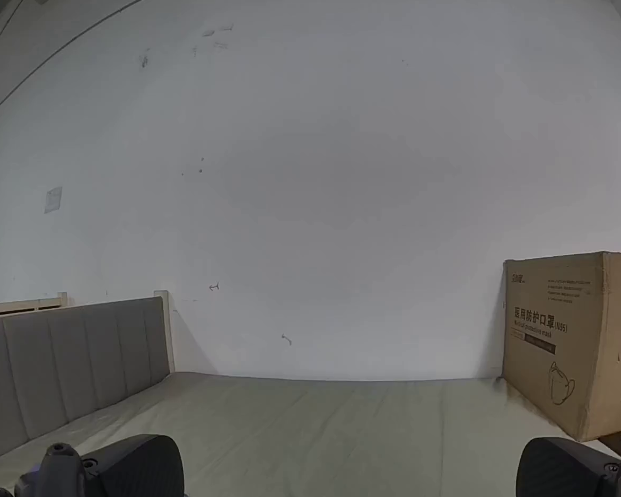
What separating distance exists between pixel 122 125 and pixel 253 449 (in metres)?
1.83

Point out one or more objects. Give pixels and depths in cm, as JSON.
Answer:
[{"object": "olive-green sheet", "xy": [337, 465], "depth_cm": 54.4}]

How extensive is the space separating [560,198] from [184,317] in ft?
6.02

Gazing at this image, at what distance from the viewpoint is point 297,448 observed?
62.6 cm

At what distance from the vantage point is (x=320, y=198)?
1255 millimetres

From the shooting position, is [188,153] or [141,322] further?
[188,153]

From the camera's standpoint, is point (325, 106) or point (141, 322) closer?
point (141, 322)

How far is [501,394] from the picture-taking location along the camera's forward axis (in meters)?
0.82

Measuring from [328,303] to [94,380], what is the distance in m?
0.95

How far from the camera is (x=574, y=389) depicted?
0.52m

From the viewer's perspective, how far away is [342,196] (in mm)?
1238

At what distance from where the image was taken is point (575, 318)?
56.9cm

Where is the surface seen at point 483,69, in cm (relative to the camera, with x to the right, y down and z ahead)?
(80.3, -93.0, 116.9)

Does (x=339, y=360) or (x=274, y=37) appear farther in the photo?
(x=274, y=37)

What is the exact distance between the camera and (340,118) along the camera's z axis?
4.185ft

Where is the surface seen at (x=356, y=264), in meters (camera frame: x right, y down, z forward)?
(0.182, 0.063, 1.200)

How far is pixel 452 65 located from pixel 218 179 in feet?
4.07

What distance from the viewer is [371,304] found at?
3.842ft
